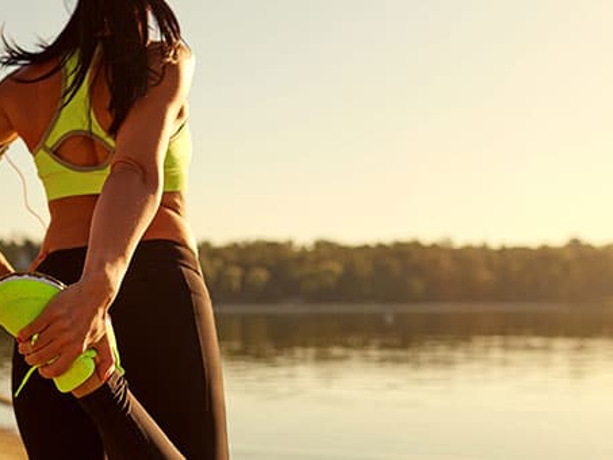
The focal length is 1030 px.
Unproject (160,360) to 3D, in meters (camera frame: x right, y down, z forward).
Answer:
(-0.22, 0.19, 1.52)

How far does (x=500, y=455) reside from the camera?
58.3ft

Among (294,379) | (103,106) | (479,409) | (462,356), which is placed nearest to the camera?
(103,106)

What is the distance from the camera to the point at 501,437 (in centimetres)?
2037

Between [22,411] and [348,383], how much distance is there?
30063 mm

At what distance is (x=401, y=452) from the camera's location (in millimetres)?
17341

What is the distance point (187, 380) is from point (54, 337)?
1.06 feet

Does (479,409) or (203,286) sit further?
(479,409)

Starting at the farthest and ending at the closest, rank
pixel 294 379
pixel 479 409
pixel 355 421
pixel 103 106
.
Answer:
pixel 294 379, pixel 479 409, pixel 355 421, pixel 103 106

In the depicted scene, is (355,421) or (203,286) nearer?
(203,286)

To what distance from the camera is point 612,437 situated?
21288 millimetres

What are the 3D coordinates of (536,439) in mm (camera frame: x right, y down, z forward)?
(4494, 4096, 20458)

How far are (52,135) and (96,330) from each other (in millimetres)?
462

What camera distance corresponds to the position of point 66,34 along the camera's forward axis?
1635 millimetres

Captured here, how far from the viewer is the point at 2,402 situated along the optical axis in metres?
21.3

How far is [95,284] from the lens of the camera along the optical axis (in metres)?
1.24

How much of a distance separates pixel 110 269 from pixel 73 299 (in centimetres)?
6

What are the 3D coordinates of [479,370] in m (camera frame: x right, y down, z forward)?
(6.37, 5.16, 38.37)

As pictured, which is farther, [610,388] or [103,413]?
[610,388]

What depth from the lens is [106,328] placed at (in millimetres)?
1317

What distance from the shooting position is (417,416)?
23.6 m

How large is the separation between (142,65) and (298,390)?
2710cm

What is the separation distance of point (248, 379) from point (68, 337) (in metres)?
30.4
